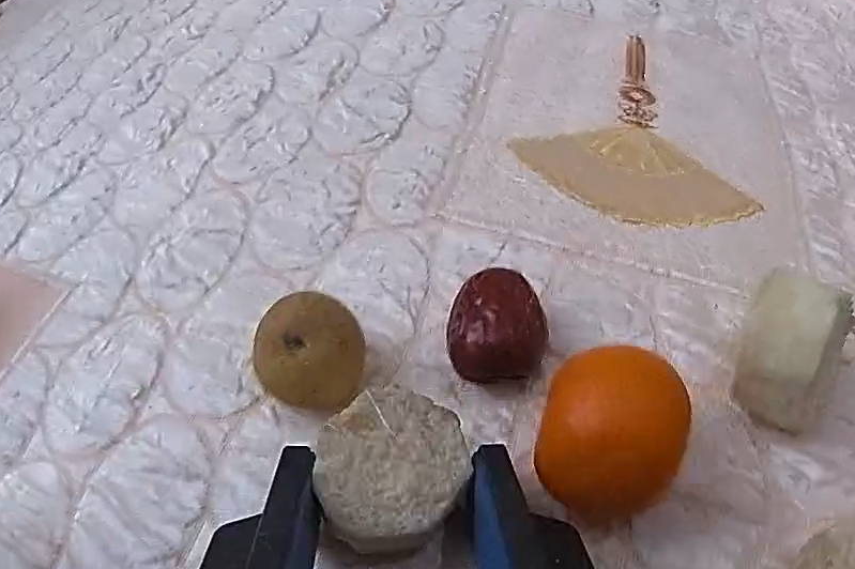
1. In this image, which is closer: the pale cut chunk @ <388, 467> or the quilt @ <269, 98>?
The closer one is the pale cut chunk.
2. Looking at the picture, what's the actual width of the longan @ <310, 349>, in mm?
Somewhere near 23 mm.
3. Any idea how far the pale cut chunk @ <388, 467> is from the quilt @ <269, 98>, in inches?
Just about 6.2 in.
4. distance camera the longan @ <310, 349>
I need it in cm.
Roughly 13.1 cm from the viewpoint.
